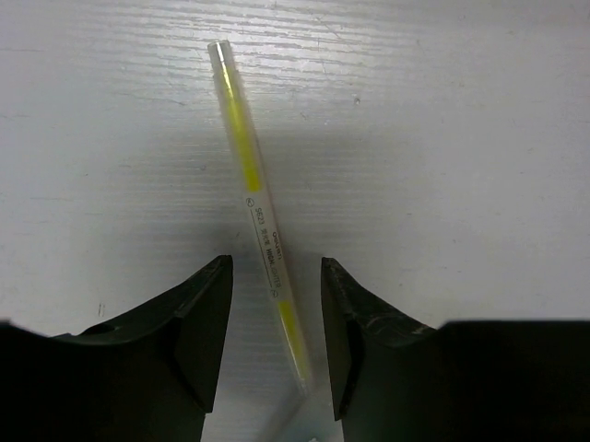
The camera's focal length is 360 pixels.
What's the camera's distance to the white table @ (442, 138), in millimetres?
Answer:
145 mm
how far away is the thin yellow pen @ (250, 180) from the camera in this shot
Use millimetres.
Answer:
144 mm
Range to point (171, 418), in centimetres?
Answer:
7.8 cm
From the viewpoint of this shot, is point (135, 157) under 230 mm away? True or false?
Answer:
true
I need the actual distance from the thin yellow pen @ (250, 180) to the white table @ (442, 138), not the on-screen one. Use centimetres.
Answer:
7.9 cm
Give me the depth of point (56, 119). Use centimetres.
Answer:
13.3 cm
